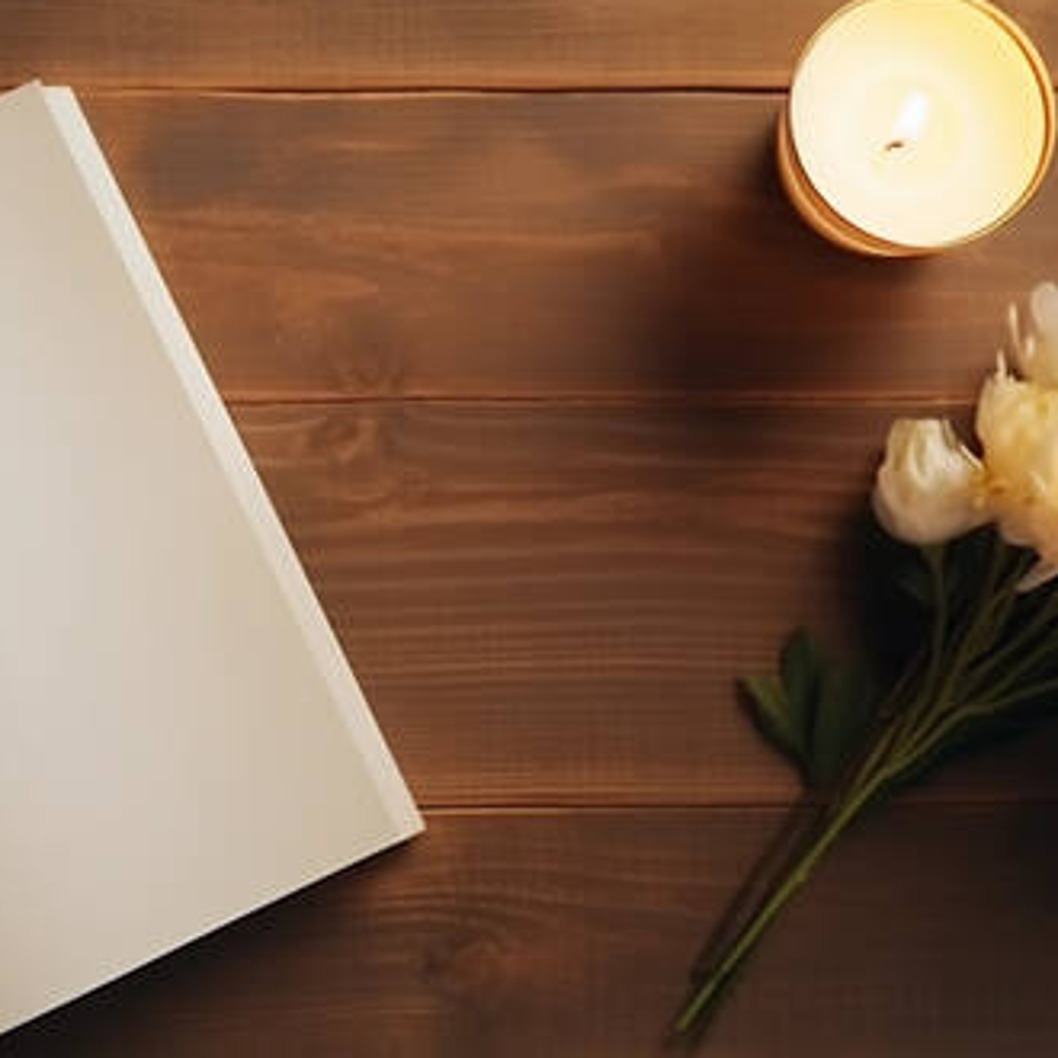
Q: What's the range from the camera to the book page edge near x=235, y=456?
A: It's 64.7 cm away.
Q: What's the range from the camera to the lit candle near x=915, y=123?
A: It's 65.7 cm away.
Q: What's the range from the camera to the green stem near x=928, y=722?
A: It's 65.3 cm away.
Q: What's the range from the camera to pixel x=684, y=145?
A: It's 66.8 cm away.
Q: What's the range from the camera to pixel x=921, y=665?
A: It's 66.2 cm away.
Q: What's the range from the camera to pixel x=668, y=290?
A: It's 66.6 cm away.
